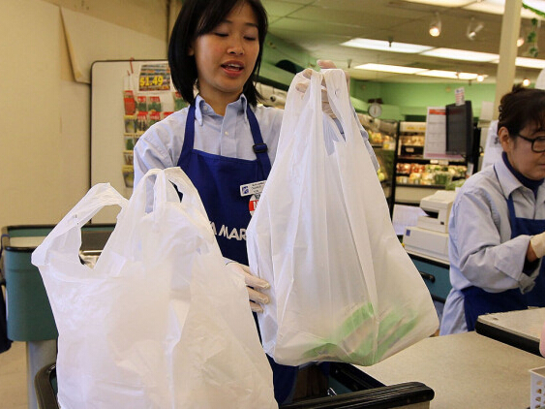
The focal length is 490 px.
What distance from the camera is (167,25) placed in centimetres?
547

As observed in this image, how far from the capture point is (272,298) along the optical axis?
0.77 meters

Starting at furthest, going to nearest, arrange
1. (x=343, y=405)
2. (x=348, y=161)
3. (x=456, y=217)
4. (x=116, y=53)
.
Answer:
(x=116, y=53), (x=456, y=217), (x=348, y=161), (x=343, y=405)

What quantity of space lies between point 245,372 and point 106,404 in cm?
16

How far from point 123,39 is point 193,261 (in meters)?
4.67

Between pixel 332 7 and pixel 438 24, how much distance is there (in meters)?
1.39

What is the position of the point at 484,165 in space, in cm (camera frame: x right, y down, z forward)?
(110, -20, 248)

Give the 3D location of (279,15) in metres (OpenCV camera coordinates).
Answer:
(0.10, -2.66, 6.82)

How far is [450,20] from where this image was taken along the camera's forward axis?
666cm

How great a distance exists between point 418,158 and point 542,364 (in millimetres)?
9182

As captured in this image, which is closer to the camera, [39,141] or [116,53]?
[39,141]

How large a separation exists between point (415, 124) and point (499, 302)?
8.91 meters

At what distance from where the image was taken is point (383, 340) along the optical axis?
30.3 inches

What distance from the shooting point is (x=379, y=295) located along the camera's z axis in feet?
2.62

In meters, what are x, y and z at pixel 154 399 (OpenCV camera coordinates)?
(-0.13, 0.21, 0.53)

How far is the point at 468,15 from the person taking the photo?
20.8ft

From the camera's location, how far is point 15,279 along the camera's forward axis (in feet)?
6.02

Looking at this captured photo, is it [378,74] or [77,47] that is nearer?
[77,47]

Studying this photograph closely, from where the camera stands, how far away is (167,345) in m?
0.55

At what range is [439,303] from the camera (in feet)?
9.06

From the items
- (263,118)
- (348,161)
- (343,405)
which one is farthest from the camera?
(263,118)

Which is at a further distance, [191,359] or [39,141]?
[39,141]

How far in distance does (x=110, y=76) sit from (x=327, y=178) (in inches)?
152
